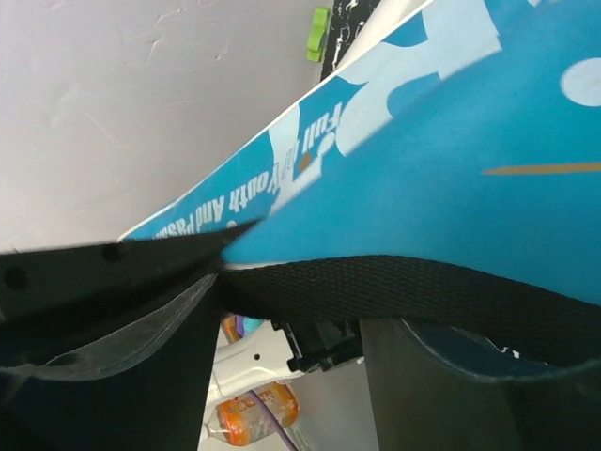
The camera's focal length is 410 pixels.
- Does the blue bag located at (x=507, y=216) lie farther from the camera than pixel (x=56, y=26)?
- No.
- Does pixel (x=79, y=169) lie farther from the camera than pixel (x=573, y=318)?
- Yes.
- Does pixel (x=453, y=135) lie farther from the camera than the pale wall located at (x=38, y=113)?
- No.
- Does pixel (x=24, y=213) lie farther from the camera than pixel (x=261, y=109)?
- No.
- What's the range from the camera to pixel (x=372, y=268)?
- 116 millimetres.
